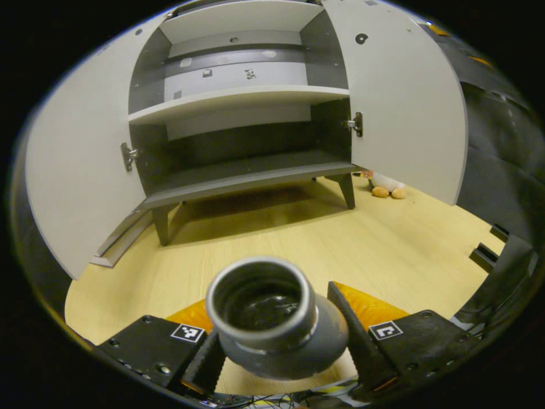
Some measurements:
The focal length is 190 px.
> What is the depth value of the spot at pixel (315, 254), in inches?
11.3 inches.
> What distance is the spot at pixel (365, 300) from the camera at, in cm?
9.2 centimeters.
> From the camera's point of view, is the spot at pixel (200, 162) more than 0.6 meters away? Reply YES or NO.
NO.
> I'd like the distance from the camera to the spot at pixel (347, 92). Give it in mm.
278 millimeters.
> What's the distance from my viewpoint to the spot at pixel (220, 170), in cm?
39.7 centimeters.
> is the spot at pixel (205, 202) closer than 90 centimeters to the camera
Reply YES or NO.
YES.
